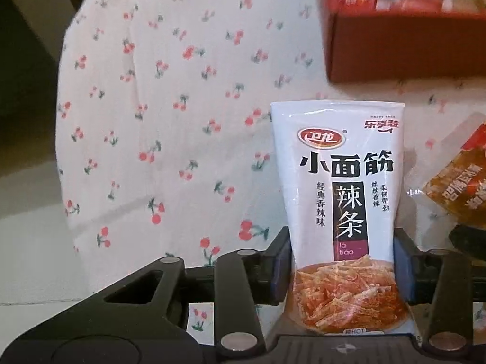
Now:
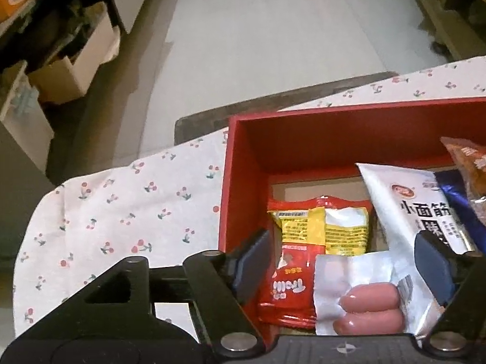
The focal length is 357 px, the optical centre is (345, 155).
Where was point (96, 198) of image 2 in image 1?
out of view
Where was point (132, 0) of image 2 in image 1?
out of view
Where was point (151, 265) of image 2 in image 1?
[223, 1]
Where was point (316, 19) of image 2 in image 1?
out of view
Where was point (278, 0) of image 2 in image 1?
out of view
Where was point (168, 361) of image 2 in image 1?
on the gripper
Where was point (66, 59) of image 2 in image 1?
out of view
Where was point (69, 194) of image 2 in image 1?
out of view
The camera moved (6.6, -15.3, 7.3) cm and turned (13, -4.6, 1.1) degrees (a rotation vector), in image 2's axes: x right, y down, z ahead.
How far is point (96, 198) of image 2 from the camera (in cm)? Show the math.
Match in image 1: out of view, so can't triangulate
Estimated depth ≈ 26.8 cm
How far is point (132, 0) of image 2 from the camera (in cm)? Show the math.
Match in image 1: out of view, so can't triangulate
Estimated depth ≈ 84.2 cm
